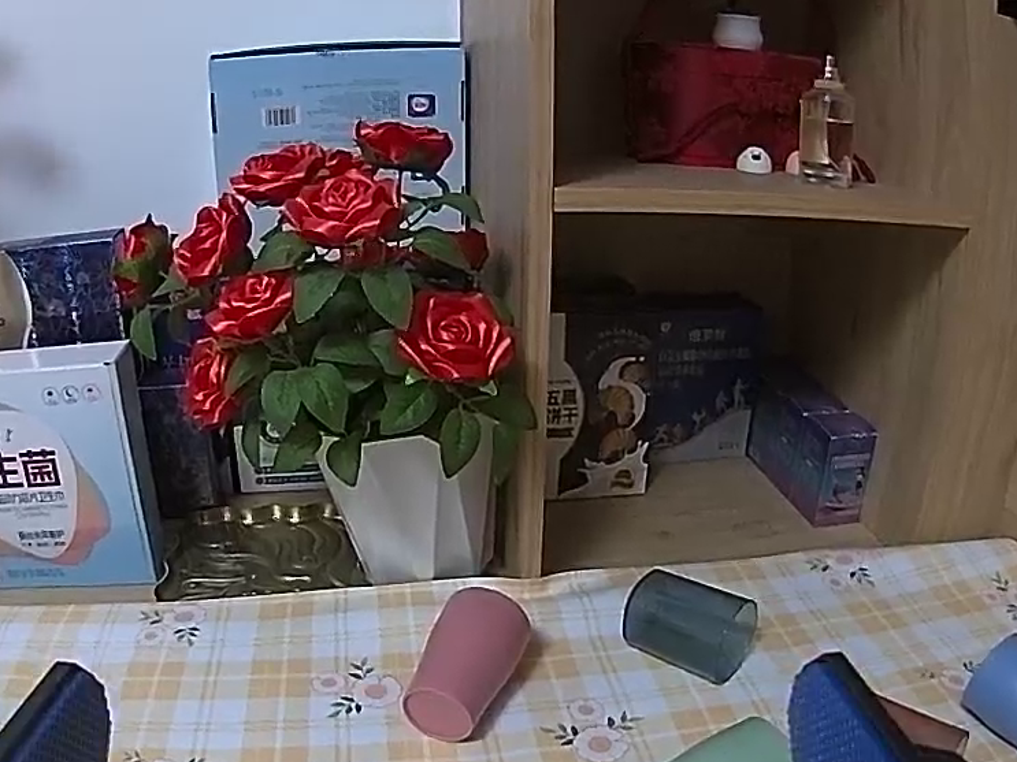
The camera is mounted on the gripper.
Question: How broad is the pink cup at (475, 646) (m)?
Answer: 0.065 meters

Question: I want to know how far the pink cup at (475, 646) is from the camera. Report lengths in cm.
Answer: 58.9 centimeters

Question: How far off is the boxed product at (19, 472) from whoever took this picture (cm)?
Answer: 74.1 centimeters

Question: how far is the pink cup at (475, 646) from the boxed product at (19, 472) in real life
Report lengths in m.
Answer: 0.471 meters

